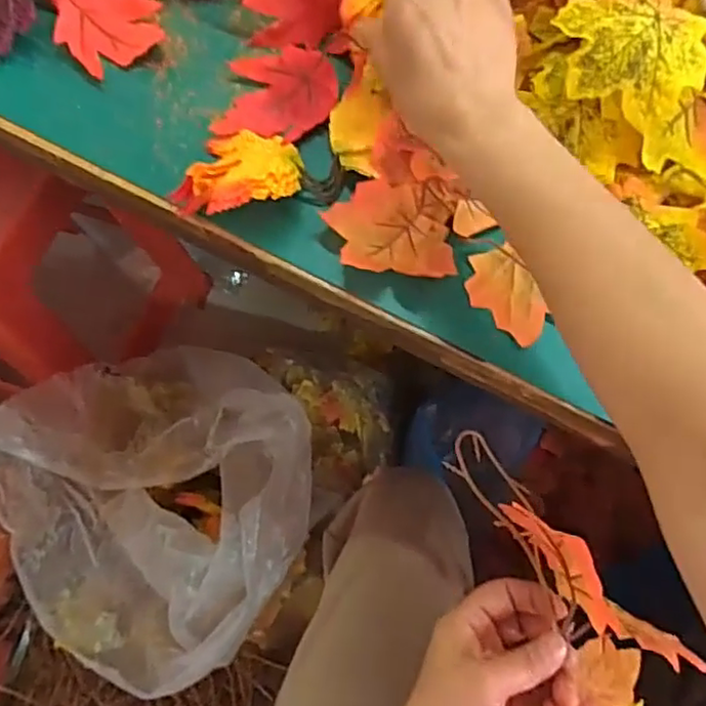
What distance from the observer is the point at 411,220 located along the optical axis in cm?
44.7

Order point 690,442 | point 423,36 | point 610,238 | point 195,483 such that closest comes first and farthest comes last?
point 690,442, point 610,238, point 423,36, point 195,483

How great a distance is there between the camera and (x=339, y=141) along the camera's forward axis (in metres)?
0.469

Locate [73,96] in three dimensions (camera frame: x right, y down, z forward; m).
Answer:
(-0.215, -0.199, 0.504)

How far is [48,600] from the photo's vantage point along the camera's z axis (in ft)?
2.566

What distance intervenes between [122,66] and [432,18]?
0.285 m

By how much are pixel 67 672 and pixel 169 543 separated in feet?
1.351

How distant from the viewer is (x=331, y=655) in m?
0.556

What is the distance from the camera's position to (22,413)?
2.713 feet

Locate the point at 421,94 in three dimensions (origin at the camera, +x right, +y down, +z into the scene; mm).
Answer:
(40, -148, 361)

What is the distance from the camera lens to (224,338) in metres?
1.278

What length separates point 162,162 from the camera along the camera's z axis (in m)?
0.474

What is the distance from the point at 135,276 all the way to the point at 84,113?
2.711 feet

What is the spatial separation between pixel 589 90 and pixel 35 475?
0.753 metres

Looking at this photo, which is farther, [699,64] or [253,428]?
[253,428]

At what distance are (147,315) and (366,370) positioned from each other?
0.370 metres

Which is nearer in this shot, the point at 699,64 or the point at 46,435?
the point at 699,64

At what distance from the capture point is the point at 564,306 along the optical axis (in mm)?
315

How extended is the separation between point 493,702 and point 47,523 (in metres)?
0.627

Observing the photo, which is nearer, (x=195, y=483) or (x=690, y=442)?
(x=690, y=442)

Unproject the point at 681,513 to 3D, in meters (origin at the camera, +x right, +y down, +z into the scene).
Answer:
(0.138, 0.067, 0.268)

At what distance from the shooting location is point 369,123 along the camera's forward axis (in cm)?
46.7

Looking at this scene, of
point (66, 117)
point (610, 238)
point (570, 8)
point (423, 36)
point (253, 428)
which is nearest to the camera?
point (610, 238)
